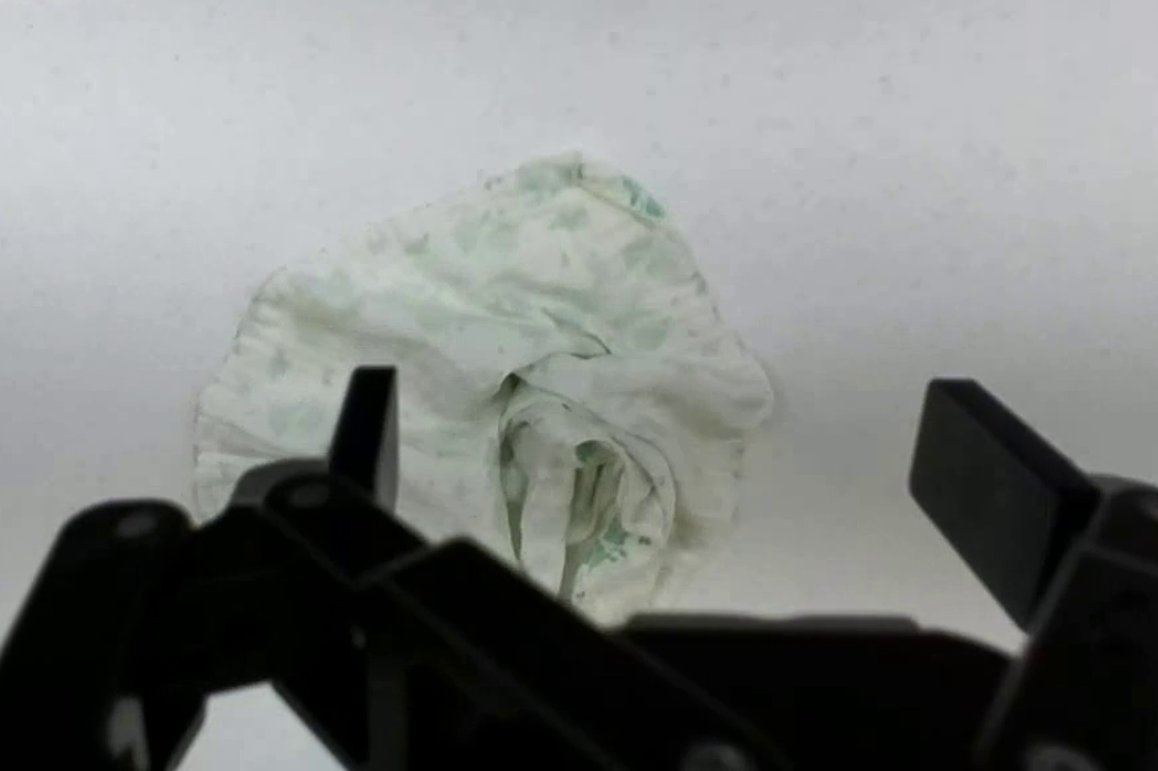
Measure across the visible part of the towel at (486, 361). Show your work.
Physical size ≈ 22.3 cm
Edge pixels: (251, 299), (754, 432)
Size in pixels = √((754 - 251)² + (432 - 299)²) = 520 px
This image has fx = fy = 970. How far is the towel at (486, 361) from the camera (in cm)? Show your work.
Distance = focal length · physical size / size in pixels = 970 · 22.3 / 520 = 41.6 cm
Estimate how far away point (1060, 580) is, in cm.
9.5
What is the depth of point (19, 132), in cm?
38.2
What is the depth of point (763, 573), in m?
0.46
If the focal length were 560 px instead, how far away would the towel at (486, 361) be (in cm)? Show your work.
Distance = focal length · physical size / size in pixels = 560 · 22.3 / 520 = 24.0 cm
